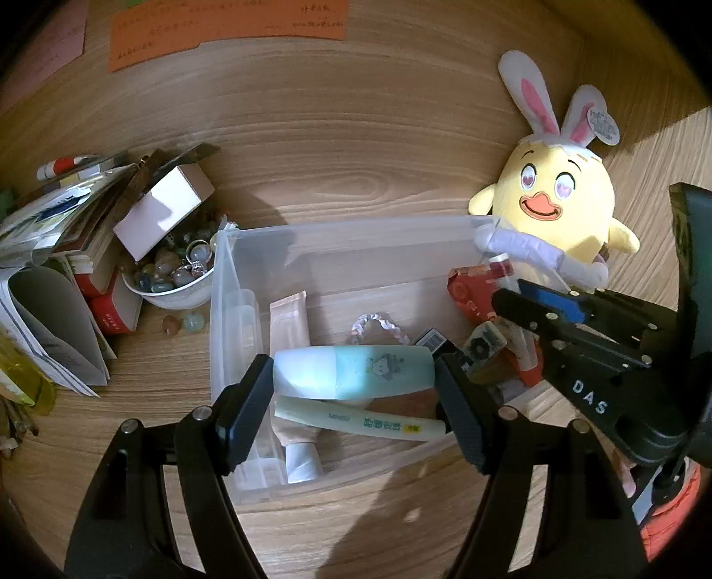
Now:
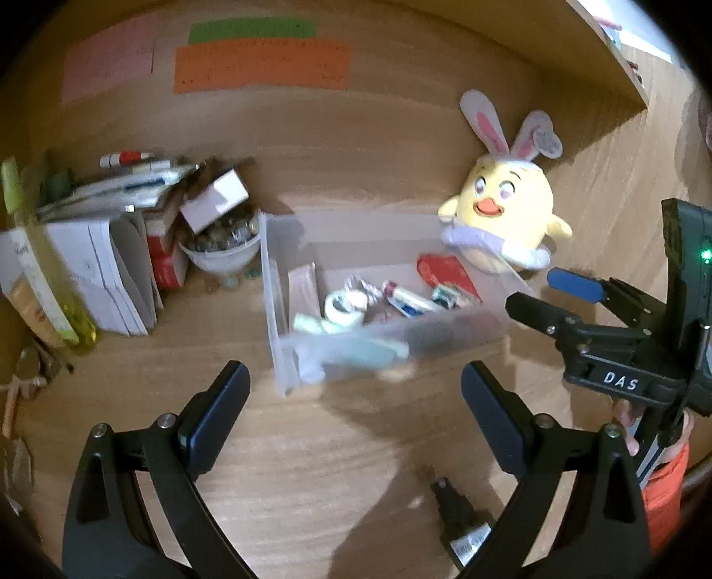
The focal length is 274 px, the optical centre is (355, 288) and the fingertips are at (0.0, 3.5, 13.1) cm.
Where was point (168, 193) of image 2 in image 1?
[87, 217]
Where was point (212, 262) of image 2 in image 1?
[163, 298]
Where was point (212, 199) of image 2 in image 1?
[152, 213]
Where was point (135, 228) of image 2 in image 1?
[55, 270]
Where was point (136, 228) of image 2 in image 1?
[57, 269]
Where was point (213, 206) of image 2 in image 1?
[154, 223]
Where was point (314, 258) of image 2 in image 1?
[307, 278]
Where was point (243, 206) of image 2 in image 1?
[201, 213]
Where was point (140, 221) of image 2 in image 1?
[62, 258]
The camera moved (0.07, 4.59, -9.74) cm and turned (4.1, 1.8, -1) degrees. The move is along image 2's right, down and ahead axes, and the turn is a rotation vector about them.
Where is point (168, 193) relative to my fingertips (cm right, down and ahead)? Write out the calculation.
In image 1: (87, 217)
Lens distortion: too large to triangulate
Estimated depth ≈ 21.3 cm
Right of the camera ≈ -18.5 cm
Down from the camera ≈ -9.3 cm
From the fingertips = (right, down, depth) - fingertips = (-18.5, -9.3, 21.3) - (0.0, 3.5, 13.1) = (-18.5, -12.8, 8.2) cm
Would closing now pinch that exact spot? no
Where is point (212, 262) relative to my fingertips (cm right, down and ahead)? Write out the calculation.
In image 1: (163, 298)
Lens distortion: too large to triangulate
Estimated depth ≈ 26.0 cm
Right of the camera ≈ -15.2 cm
Down from the camera ≈ -2.8 cm
From the fingertips = (right, down, depth) - fingertips = (-15.2, -2.8, 26.0) - (0.0, 3.5, 13.1) = (-15.2, -6.3, 12.9) cm
Would closing now pinch that exact spot? no
